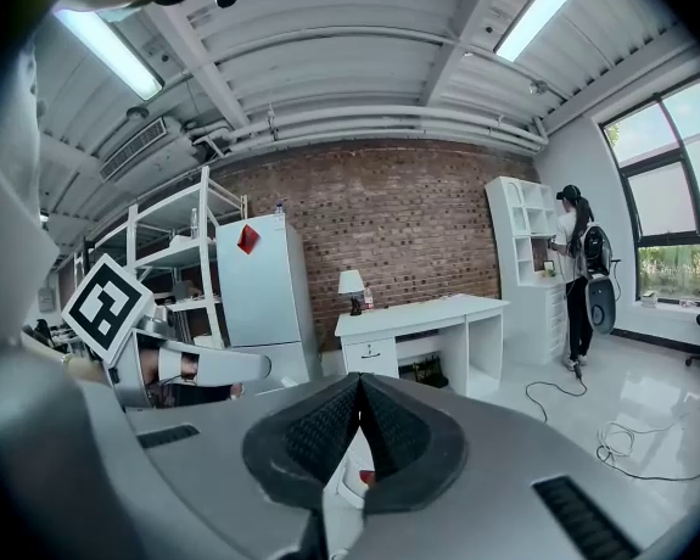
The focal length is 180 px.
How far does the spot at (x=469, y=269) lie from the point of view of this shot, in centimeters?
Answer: 172.5 cm
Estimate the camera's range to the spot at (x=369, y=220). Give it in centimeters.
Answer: 171.9 cm
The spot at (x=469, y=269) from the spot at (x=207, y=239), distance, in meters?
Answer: 2.345 m
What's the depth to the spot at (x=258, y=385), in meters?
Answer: 1.125 m
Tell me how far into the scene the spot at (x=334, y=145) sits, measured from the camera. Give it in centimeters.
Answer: 171.6 cm
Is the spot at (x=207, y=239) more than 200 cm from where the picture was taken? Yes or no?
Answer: no
